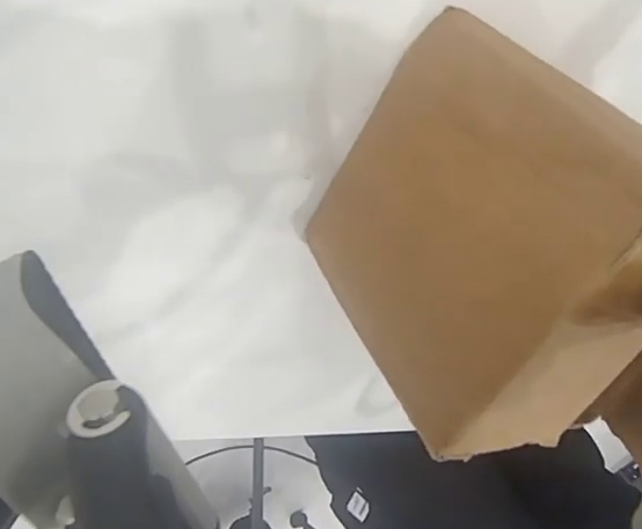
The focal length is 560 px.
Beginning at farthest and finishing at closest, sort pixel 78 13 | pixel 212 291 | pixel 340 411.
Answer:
pixel 340 411
pixel 212 291
pixel 78 13

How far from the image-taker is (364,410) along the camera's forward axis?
0.896 feet

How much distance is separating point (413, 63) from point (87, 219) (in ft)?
0.296

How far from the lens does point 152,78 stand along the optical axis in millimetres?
127

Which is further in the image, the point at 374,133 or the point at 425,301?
the point at 374,133

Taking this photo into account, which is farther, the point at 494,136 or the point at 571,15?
the point at 571,15

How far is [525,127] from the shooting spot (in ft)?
0.373

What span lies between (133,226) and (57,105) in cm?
3.7

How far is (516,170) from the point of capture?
0.114 meters

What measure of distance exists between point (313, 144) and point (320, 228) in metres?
0.026

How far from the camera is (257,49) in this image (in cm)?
13.1

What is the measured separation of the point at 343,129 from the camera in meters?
0.155

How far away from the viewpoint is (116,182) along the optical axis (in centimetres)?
14.1

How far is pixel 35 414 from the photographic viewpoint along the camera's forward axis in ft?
0.266

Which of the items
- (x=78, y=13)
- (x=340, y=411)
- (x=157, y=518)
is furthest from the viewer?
(x=340, y=411)

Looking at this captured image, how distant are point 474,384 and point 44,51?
110 mm

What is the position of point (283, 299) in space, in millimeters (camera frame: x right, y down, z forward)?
(-12, 12, 193)

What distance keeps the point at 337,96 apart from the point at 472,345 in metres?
0.074

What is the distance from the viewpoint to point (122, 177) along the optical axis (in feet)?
0.461

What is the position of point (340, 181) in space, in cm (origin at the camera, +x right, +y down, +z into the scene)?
(0.6, -2.4, 16.2)

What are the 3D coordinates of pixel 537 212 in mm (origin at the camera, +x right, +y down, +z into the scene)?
(44, -11, 108)

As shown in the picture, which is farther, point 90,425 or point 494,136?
point 494,136

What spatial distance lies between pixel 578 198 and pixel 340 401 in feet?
0.579
